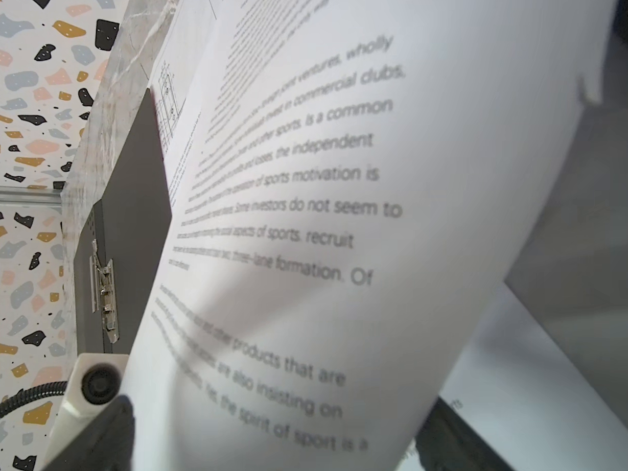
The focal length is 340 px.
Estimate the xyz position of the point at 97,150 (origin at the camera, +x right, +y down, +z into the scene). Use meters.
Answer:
(-0.351, -0.128, 0.511)

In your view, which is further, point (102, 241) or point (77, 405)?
point (102, 241)

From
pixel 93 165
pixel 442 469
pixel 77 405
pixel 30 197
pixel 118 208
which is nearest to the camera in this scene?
pixel 442 469

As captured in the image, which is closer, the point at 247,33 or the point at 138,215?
the point at 247,33

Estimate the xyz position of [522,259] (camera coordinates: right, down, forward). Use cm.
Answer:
(6.1, 0.6, 11.1)

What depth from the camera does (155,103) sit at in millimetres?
329

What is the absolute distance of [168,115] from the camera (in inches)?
11.87

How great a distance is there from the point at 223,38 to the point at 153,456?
22.6cm

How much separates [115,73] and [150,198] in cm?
23.7

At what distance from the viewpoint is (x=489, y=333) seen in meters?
0.118

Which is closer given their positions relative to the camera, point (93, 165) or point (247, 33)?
point (247, 33)

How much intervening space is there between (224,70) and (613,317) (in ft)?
0.696

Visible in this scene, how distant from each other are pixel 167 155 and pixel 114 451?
0.267 m

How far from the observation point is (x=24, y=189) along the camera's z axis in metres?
0.770

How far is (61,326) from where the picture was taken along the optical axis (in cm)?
77.2

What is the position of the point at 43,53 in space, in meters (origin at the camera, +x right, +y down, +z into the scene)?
(-0.419, -0.264, 0.473)

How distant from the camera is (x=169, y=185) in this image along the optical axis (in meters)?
0.300

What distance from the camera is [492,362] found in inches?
4.63

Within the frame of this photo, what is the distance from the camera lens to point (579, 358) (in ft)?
0.338

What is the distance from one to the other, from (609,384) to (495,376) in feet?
0.087

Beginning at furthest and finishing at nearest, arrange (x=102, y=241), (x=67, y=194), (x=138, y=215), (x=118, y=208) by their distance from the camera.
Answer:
1. (x=67, y=194)
2. (x=102, y=241)
3. (x=118, y=208)
4. (x=138, y=215)

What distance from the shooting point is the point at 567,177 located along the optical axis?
0.338ft

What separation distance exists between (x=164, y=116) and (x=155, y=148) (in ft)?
0.100
